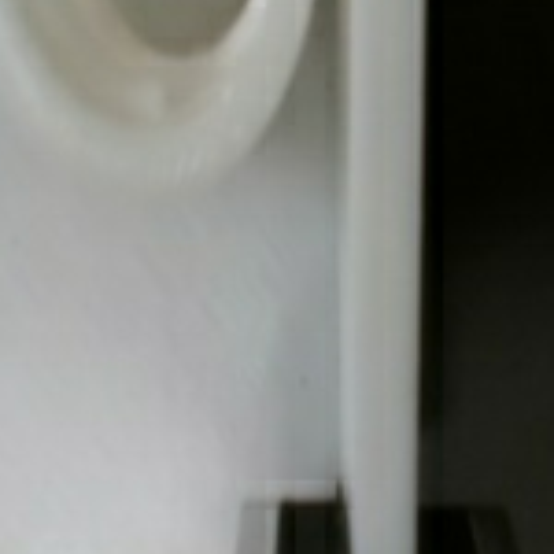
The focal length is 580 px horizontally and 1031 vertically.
Question: Which lies at a shorter distance from the camera: the point at 467,315 or the point at 142,522? Tell me briefly.
Answer: I'd say the point at 467,315.

Question: From this vantage point, how far off is the point at 496,496, in cm? Tell me briefly.
Answer: Approximately 9.8 cm.

Question: Give me the range from the camera to the point at 105,230. Report lengths in cm. Tell me briefly.
Answer: Roughly 10.5 cm from the viewpoint.

Question: Measure the point at 496,496 to the point at 105,230, straight line. Report lengths in cm. Tell me briefly.
Answer: It's about 7.2 cm.

Question: Find the distance between the point at 83,474 and the camera. Report lengths in cm. Tell me briefly.
Answer: It's about 11.3 cm away.

Question: Compute the depth of the point at 46,504 in camera coordinates. Report lengths in cm. Tell me briefly.
Answer: Depth: 11.5 cm.

Question: Compute the depth of the point at 212,529 in camera coordinates. Report lengths in cm. Tell me briefly.
Answer: The point at 212,529 sits about 11.4 cm away.

Question: In the actual world, the point at 142,522 is how far from the point at 83,474, in cm? Tell me briefly.
Answer: Estimated: 1.2 cm.

